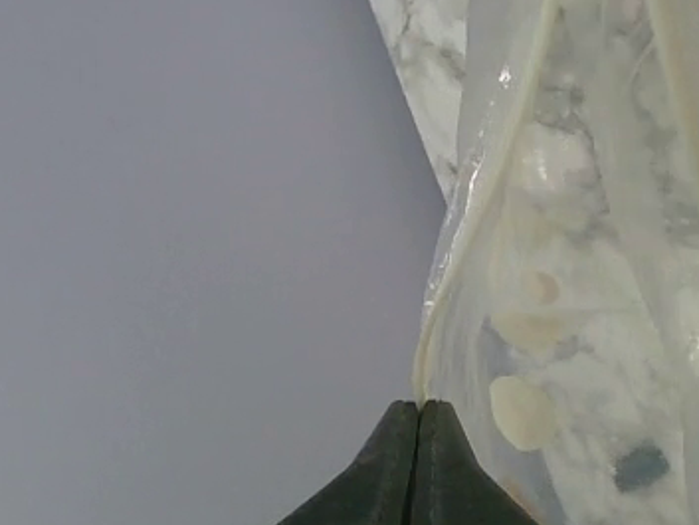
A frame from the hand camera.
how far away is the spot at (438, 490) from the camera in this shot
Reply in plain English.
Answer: 96 millimetres.
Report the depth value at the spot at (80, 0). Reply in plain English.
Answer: Around 706 millimetres.
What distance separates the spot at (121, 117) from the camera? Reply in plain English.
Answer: Depth: 704 millimetres.
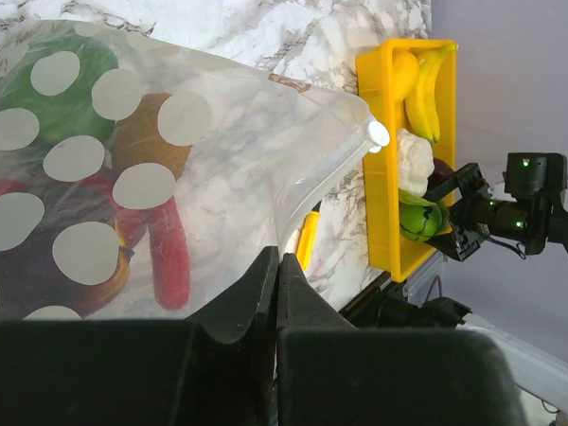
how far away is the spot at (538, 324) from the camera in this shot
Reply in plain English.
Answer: 799 millimetres.
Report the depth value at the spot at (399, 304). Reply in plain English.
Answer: Around 658 millimetres.
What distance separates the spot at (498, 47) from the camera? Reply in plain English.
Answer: Depth: 673 millimetres.
